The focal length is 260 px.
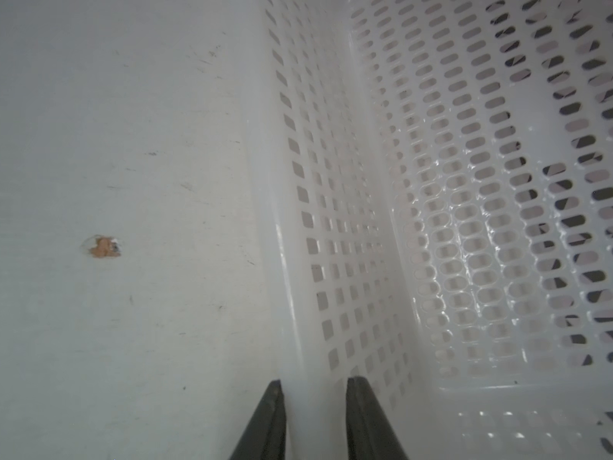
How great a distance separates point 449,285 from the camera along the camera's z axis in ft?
0.598

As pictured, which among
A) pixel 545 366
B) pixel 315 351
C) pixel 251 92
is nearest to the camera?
pixel 315 351

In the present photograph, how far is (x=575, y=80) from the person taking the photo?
0.545 ft

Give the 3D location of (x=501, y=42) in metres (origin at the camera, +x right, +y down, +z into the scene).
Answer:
(0.128, -0.116, 0.182)

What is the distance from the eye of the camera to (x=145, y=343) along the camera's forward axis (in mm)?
106

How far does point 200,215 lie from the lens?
0.431 ft

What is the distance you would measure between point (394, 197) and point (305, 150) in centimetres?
9.6

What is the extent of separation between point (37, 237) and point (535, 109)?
0.888ft

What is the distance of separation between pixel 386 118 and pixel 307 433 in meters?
0.191

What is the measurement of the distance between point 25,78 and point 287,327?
0.505 ft

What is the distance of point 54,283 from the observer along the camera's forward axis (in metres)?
0.095

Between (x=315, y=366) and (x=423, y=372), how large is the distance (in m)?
0.117

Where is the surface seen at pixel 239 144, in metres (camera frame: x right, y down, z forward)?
(-0.041, -0.048, 0.154)

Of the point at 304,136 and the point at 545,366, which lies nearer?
the point at 304,136

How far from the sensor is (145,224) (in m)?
0.117

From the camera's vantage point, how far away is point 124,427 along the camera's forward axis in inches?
3.80

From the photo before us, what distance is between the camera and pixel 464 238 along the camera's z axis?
7.15 inches

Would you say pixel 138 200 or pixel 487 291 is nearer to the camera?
pixel 138 200

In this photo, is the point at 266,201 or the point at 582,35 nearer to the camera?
the point at 266,201

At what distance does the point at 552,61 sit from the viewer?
17.4 cm

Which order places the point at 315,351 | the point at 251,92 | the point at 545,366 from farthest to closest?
the point at 545,366, the point at 251,92, the point at 315,351

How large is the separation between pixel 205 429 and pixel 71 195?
0.113 meters

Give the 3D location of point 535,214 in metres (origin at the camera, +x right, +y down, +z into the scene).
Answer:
(0.140, -0.009, 0.169)
